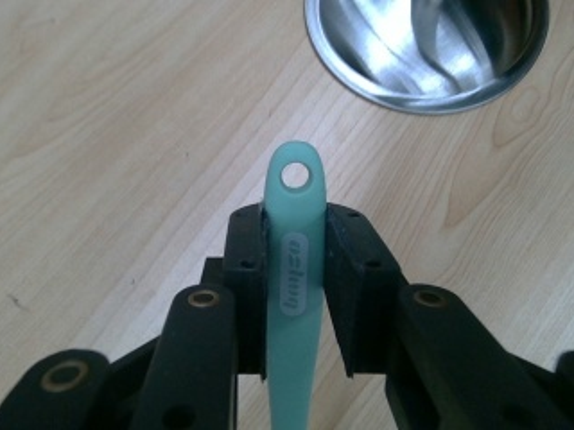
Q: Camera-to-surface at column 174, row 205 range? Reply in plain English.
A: Roughly 22.3 cm from the viewpoint.
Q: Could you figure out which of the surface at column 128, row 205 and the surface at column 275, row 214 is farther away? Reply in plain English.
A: The surface at column 128, row 205 is further.
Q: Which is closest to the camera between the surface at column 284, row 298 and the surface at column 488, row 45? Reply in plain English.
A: I'd say the surface at column 284, row 298.
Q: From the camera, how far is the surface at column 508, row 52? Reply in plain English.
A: I'd say 24.1 cm.
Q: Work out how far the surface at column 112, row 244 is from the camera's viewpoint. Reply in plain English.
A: Roughly 21.8 cm.
